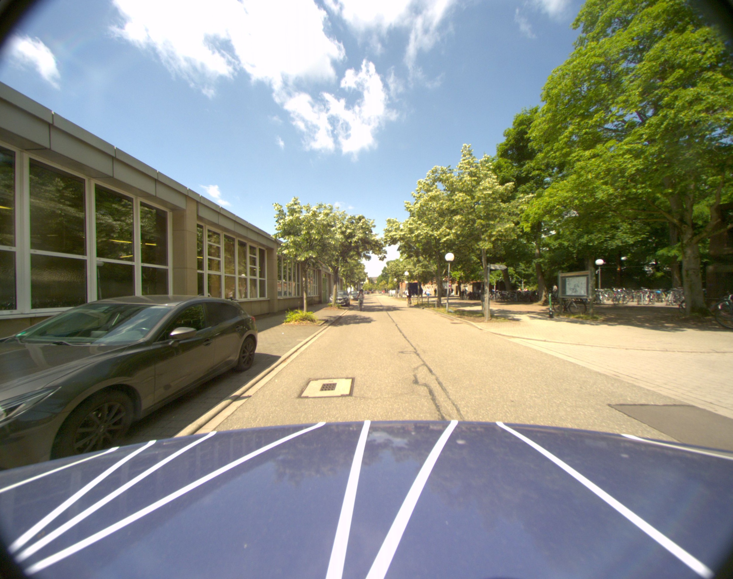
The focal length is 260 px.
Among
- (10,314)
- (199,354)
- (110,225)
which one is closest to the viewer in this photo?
(199,354)

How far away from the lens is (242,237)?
12050 millimetres

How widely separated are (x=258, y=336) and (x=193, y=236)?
4082mm

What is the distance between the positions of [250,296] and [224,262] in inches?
114

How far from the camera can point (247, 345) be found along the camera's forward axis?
5186mm

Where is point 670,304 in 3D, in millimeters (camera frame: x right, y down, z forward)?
(20539, 808, 17455)

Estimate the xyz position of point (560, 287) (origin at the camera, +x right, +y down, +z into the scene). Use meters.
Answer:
(9.74, -0.24, 13.00)

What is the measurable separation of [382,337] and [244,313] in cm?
761

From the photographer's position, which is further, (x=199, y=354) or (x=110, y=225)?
(x=110, y=225)

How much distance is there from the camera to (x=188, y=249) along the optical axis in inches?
336

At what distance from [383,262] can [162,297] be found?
639 inches

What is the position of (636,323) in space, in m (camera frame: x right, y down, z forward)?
(10.82, 1.27, 10.36)

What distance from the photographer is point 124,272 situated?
6804 mm

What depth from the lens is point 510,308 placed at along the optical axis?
20036 mm

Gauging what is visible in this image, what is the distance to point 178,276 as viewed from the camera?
833cm

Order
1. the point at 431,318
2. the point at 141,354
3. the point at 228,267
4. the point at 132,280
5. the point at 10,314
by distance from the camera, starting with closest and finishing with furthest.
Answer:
the point at 141,354 < the point at 10,314 < the point at 132,280 < the point at 228,267 < the point at 431,318

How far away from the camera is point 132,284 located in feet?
23.2

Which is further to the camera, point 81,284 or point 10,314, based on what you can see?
point 81,284

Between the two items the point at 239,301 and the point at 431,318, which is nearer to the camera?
the point at 239,301

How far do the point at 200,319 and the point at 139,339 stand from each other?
3.20 feet

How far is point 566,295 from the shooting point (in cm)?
1273

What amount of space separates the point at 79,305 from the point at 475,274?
48.0 metres

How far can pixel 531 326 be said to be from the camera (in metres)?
11.1
